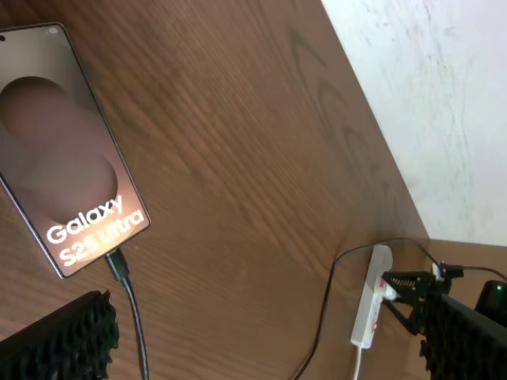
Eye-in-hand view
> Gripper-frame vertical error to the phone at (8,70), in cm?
4.7 up
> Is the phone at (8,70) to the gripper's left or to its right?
left
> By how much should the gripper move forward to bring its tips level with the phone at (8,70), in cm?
14.8
